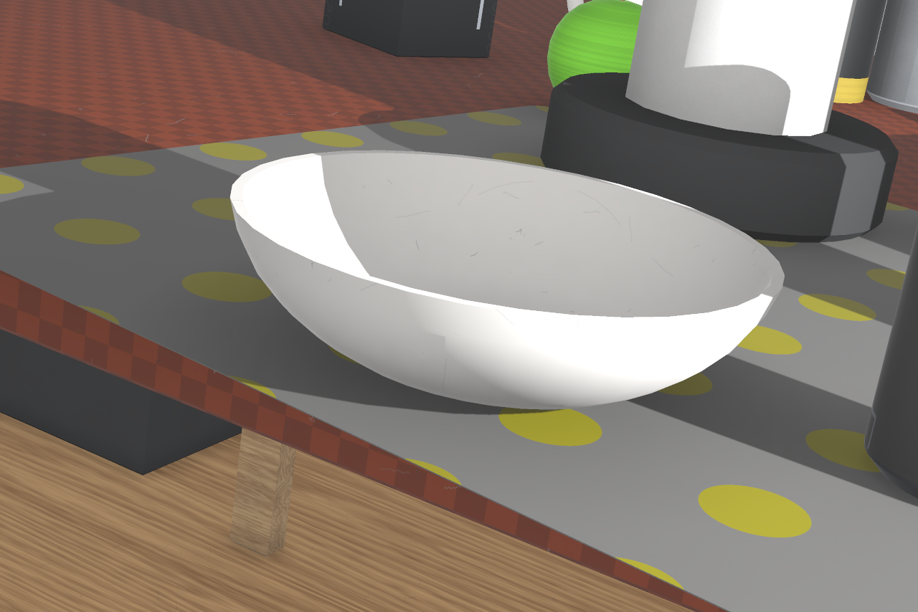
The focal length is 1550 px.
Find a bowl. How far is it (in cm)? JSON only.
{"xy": [500, 261], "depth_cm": 46.0}
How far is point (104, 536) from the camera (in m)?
1.936
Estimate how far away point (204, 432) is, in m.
2.200
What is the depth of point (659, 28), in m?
0.601
